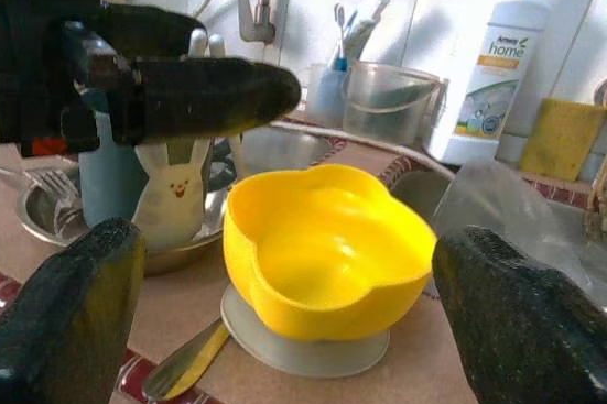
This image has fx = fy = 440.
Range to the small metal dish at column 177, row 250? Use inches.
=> Roughly 10.3 inches from the viewpoint.
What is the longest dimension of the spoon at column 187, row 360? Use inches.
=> Around 2.1 inches long.
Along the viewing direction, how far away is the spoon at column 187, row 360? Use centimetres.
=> 21.9 centimetres from the camera.
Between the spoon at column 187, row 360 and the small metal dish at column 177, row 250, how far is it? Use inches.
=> ~2.6 inches
